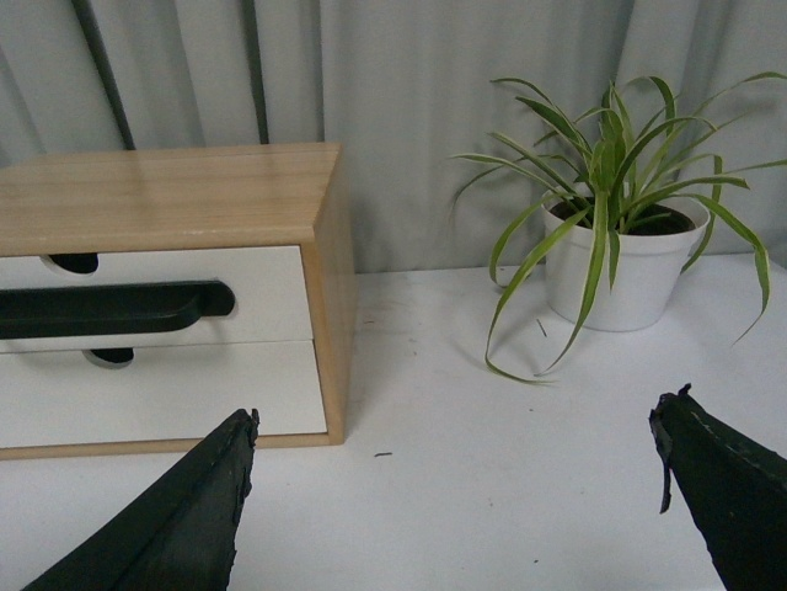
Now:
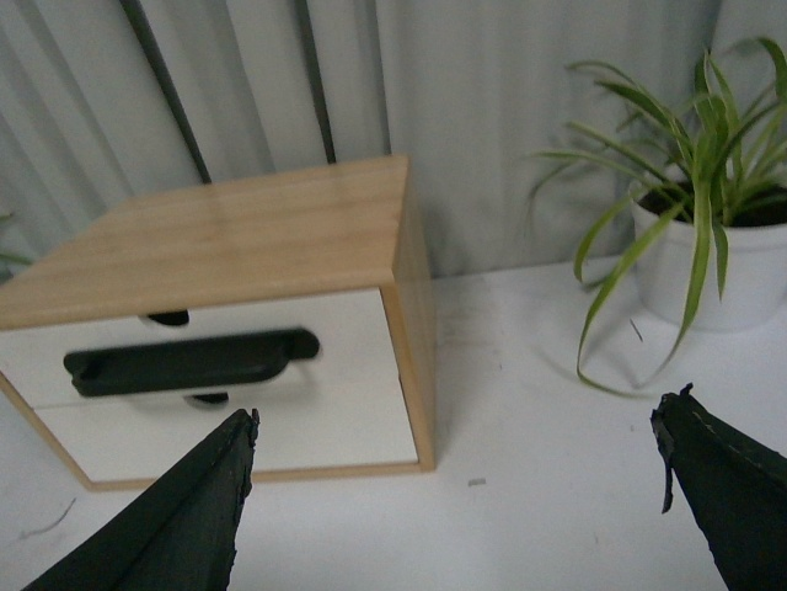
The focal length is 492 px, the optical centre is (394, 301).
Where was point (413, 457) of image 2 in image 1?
[322, 428]
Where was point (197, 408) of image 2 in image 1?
[98, 366]
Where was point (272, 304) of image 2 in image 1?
[189, 254]
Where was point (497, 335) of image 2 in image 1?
[414, 326]
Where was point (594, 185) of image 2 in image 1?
[512, 194]
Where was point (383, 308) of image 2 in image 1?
[301, 266]
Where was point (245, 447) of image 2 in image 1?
on the gripper
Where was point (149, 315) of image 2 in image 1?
[52, 257]
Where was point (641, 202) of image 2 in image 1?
[551, 210]
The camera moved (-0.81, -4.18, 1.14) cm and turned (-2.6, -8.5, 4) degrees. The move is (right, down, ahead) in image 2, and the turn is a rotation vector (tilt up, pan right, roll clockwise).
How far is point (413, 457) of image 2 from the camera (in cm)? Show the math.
Same point in image 1: (322, 428)
Lens distortion: small
Corrected for the turn = (322, 428) rotated by (2.6, 8.5, -4) degrees = (404, 405)
Disparity in y = 405 - 457 = -52 px
Pixels from centre = 405 - 301 = 104 px
Depth = (focal length × move down - pixels from centre × move ahead) / disparity = (492 × (-4.18) - 104 × 1.14) / (-52) = (-2056.56 - 118.56) / (-52) = -2175.12 / (-52) = 41.8 cm
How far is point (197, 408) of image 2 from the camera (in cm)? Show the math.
Same point in image 1: (98, 366)
Lens distortion: small
Corrected for the turn = (98, 366) rotated by (2.6, 8.5, -4) degrees = (195, 356)
Disparity in y = 356 - 408 = -52 px
Pixels from centre = 356 - 301 = 55 px
Depth = (focal length × move down - pixels from centre × move ahead) / disparity = (492 × (-4.18) - 55 × 1.14) / (-52) = (-2056.56 - 62.7) / (-52) = -2119.26 / (-52) = 40.8 cm
